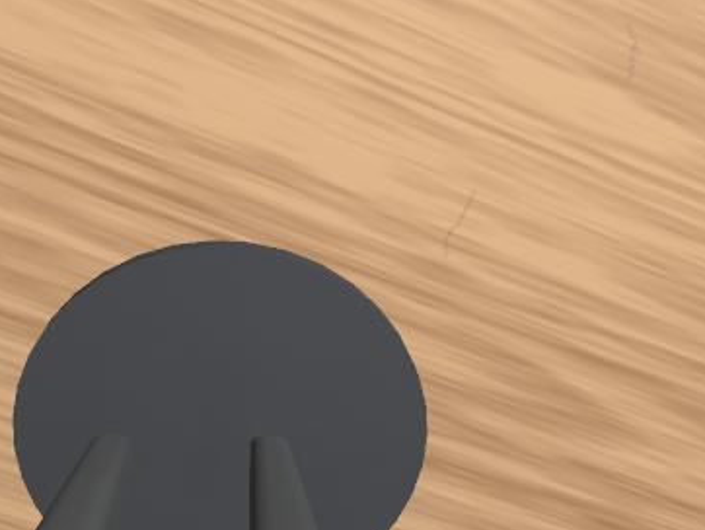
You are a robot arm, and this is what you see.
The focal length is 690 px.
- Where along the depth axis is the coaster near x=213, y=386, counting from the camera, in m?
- Roughly 0.151 m.
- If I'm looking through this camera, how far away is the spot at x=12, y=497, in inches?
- Around 6.3 in.
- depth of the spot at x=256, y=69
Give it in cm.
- Somewhere near 13.3 cm.
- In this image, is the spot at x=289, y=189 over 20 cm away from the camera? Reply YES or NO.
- NO.
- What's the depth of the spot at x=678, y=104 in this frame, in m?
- Somewhere near 0.148 m.
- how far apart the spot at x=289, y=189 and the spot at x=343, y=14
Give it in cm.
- Looks like 3.6 cm.
